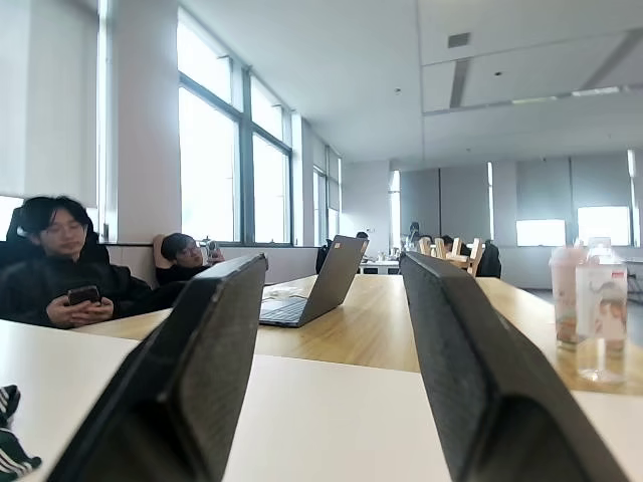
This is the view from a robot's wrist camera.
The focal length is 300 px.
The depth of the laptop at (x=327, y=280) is 77.2 centimeters.
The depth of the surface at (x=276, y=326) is 70.8 centimeters.
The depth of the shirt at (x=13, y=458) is 24.2 centimeters.
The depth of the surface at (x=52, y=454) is 26.6 centimeters.
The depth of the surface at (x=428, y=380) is 7.8 centimeters.
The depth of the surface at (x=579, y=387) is 37.9 centimeters.
